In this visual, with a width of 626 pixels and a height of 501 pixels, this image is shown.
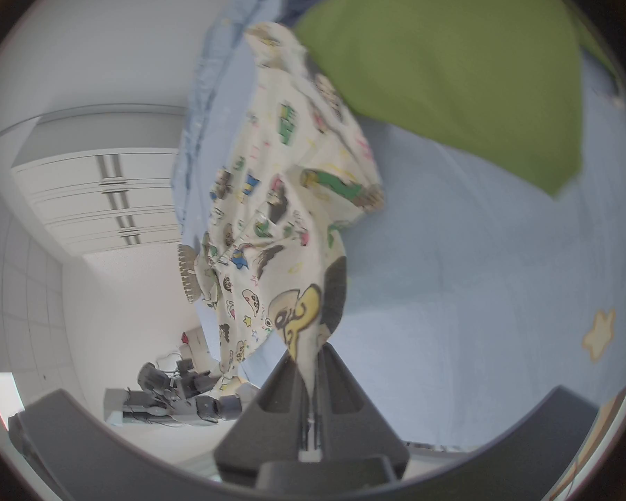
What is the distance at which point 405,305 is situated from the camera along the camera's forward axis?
0.125 meters

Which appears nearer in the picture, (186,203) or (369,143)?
(369,143)

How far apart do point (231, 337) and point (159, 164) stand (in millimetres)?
1504

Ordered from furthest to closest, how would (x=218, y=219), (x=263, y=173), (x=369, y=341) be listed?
(x=218, y=219)
(x=263, y=173)
(x=369, y=341)

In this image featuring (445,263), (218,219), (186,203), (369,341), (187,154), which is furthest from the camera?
(186,203)

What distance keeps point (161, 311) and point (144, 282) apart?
0.575 meters

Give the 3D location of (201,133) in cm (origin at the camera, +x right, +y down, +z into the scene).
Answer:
(-42.0, -44.8, 53.8)

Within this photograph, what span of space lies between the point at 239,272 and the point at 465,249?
31.2cm

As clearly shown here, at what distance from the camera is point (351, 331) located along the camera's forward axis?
16.5cm

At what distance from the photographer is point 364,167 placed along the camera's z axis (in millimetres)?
123

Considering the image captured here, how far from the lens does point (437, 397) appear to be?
4.15 inches

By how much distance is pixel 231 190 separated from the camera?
273 mm

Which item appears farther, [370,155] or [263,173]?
[263,173]

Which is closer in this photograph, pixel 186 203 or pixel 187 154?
pixel 187 154

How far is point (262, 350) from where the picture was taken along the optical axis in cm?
32.6

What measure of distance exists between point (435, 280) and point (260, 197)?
225 mm

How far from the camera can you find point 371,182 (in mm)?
124

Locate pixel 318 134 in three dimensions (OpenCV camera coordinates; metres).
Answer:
(0.005, -0.098, 0.137)

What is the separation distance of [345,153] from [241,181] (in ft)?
0.662

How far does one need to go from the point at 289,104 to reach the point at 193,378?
527mm

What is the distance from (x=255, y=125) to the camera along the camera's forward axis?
222mm

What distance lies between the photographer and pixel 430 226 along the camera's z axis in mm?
107

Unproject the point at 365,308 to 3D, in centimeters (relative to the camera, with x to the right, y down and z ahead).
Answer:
(4.6, 5.1, 15.2)
